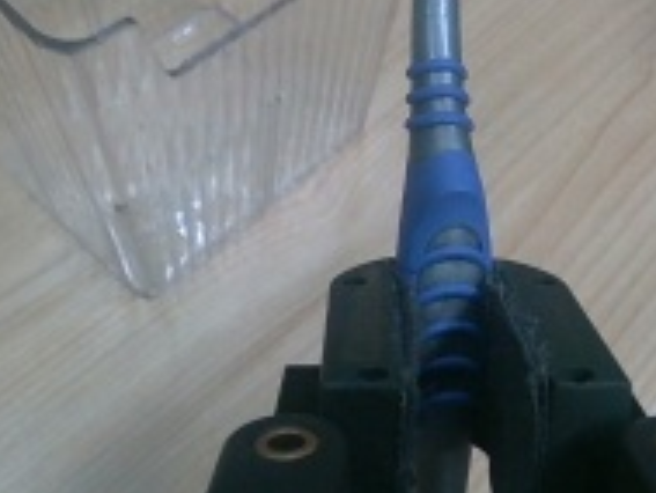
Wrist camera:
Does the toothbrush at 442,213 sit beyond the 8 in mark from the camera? no
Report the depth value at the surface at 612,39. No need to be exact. 30 cm
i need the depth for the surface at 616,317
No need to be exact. 24 cm
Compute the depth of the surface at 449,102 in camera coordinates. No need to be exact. 12 cm
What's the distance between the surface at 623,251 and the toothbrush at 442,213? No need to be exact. 16 cm
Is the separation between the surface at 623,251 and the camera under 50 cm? yes
